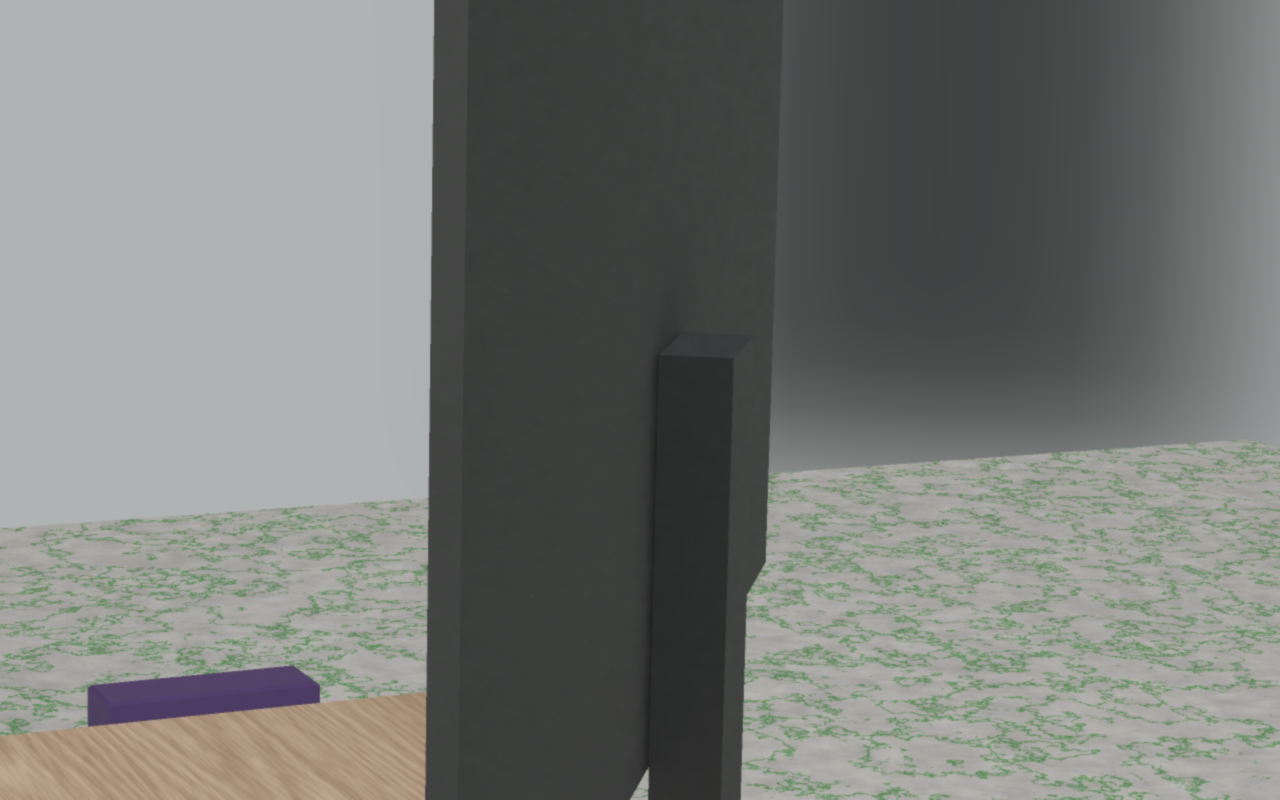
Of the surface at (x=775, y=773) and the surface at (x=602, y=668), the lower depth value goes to the surface at (x=602, y=668).
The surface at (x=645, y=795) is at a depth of 397.2 centimeters.
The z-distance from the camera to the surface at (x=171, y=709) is 303.9 centimeters.
